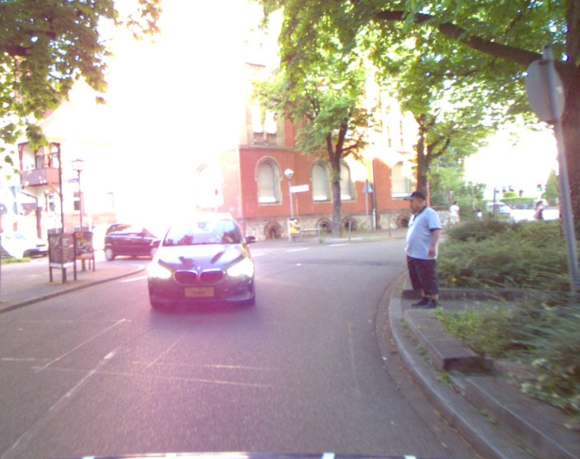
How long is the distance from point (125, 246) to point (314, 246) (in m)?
9.10

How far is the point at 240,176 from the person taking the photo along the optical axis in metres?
25.7

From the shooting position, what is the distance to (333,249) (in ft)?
67.3

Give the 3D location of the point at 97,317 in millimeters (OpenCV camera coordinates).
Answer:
(-3351, 1538, 7604)

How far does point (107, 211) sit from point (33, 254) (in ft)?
67.0

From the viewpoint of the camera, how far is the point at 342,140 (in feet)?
86.9

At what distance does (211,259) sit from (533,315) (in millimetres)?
4351

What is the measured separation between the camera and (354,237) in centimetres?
2694

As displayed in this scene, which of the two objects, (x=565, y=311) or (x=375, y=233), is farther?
(x=375, y=233)

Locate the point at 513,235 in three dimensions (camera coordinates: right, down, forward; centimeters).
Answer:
(522, 13, 1335)

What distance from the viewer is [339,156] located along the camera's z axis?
87.6ft

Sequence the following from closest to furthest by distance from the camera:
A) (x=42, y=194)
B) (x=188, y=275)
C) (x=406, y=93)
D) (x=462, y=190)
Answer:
(x=188, y=275) < (x=406, y=93) < (x=42, y=194) < (x=462, y=190)

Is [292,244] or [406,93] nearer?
[406,93]

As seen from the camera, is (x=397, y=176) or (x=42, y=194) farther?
(x=42, y=194)

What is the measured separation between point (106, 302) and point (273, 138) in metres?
20.0

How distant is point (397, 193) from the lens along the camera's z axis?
34.1 m

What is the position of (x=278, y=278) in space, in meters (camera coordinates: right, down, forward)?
(-0.42, 1.24, 12.15)

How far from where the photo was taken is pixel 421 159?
1193 inches

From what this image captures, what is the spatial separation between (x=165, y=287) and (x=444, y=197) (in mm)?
35097

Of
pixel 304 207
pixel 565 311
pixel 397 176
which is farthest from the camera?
pixel 397 176

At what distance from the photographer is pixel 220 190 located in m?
26.4

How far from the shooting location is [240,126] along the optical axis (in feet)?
84.2

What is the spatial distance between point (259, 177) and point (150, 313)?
1970cm
